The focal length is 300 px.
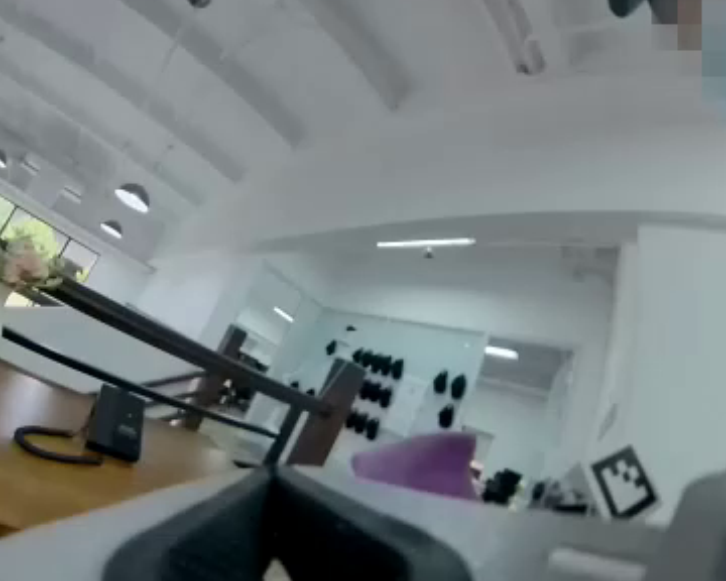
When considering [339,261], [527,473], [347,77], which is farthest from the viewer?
[339,261]

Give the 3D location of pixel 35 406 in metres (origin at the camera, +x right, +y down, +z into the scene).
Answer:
(-0.818, 0.295, 0.447)

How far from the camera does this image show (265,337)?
4772mm

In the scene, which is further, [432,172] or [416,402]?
[416,402]

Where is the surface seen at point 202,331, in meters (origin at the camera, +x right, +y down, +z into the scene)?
(-2.045, 0.525, 3.532)

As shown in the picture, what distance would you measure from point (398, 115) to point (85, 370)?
335.2 centimetres

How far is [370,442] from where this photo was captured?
4031 millimetres

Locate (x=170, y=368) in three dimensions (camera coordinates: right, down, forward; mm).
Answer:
(-1698, 699, 2297)

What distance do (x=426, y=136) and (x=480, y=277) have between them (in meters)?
2.341

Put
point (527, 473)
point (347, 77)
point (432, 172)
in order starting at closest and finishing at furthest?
point (432, 172), point (347, 77), point (527, 473)

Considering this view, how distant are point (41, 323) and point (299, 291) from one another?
3.972 meters

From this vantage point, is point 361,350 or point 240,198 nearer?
point 240,198

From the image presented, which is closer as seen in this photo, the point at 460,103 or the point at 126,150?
the point at 460,103

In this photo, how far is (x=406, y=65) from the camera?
9.486ft

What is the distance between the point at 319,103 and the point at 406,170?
1.855 m

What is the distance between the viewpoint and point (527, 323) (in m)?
3.834

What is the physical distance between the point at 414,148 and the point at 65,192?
621.7cm

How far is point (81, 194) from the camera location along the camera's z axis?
4.146 metres

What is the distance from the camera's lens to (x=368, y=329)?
16.346 ft

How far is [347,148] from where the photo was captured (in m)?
3.171

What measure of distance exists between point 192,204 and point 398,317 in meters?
4.237

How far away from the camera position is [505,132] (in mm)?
2172

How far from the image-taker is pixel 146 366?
2093 millimetres
